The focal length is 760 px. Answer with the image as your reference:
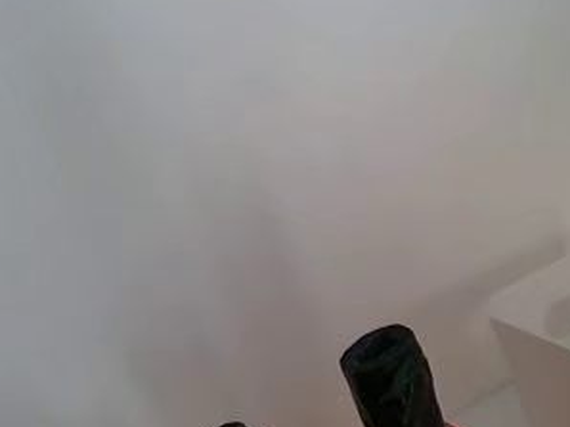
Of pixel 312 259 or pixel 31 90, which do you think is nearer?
pixel 31 90

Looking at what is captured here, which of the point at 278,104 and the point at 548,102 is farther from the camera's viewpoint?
the point at 548,102

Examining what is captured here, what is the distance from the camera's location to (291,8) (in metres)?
0.523

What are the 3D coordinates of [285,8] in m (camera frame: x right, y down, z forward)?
(0.002, -0.136, 0.521)

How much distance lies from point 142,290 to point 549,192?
0.345 meters

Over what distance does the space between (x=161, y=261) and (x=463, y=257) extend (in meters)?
0.242

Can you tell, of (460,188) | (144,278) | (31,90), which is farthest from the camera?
(460,188)

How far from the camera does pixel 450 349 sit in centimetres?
60.1

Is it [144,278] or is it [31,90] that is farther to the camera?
[144,278]

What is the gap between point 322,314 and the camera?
55.5cm

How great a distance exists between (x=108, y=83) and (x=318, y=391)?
26.1 centimetres

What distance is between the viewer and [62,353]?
19.21 inches

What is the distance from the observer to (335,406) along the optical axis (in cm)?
56.7

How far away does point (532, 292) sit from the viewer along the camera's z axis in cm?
54.4

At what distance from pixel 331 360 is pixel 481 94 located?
9.32 inches

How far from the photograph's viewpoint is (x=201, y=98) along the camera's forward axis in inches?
19.93

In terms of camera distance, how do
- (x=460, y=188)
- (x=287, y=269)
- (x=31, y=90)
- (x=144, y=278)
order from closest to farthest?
(x=31, y=90) < (x=144, y=278) < (x=287, y=269) < (x=460, y=188)

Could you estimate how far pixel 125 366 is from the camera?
19.85 inches

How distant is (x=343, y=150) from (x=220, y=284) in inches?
5.10

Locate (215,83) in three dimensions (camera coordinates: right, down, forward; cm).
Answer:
(-4.4, -8.4, 50.9)

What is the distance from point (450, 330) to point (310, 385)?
0.417ft

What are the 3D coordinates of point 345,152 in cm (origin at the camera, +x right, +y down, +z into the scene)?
(4.4, -4.3, 54.9)

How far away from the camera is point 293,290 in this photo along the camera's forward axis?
0.544 meters
